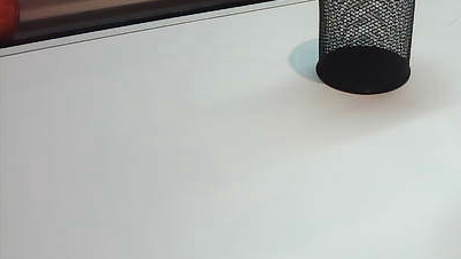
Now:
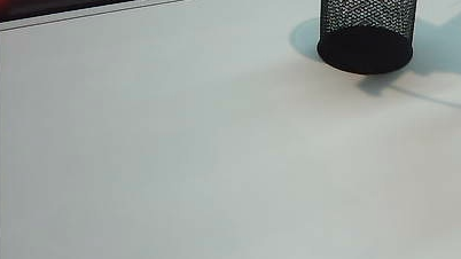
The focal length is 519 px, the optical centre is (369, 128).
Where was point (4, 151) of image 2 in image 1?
[4, 177]
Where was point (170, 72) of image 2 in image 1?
[170, 95]
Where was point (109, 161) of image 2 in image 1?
[109, 185]
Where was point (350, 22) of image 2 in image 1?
[348, 42]
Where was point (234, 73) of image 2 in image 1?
[233, 95]
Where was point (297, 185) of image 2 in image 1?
[297, 206]
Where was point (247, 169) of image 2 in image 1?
[246, 191]
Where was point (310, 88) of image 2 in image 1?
[309, 109]
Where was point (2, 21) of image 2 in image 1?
[4, 46]
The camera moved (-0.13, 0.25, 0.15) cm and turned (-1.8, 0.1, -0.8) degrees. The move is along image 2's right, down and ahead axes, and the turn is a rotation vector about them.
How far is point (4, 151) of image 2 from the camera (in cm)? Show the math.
In image 1: (4, 177)
Lens distortion: small
Without the rotation = (4, 177) rotated by (1.8, -0.1, 0.8) degrees = (3, 156)
Disparity in y = 156 − 151 = 5 px, too small to triangulate
Depth ≈ 32.8 cm
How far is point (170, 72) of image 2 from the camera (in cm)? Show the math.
In image 1: (170, 95)
Lens distortion: small
Without the rotation = (170, 95) rotated by (1.8, -0.1, 0.8) degrees = (169, 76)
Disparity in y = 76 − 72 = 4 px, too small to triangulate
Depth ≈ 41.2 cm
